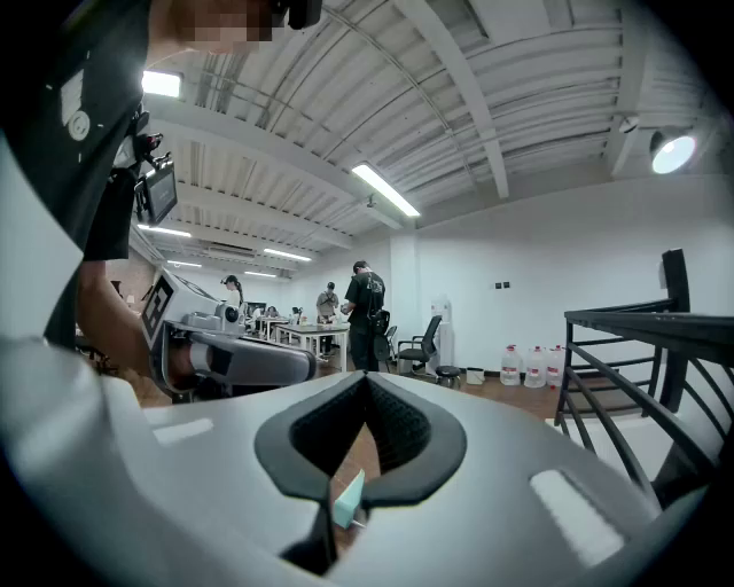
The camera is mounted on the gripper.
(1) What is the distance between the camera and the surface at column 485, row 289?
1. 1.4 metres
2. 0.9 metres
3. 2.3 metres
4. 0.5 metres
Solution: 3. 2.3 metres
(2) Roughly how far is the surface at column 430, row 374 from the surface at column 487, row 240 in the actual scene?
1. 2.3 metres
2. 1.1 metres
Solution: 1. 2.3 metres
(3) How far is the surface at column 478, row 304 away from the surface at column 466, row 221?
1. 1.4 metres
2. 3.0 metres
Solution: 1. 1.4 metres
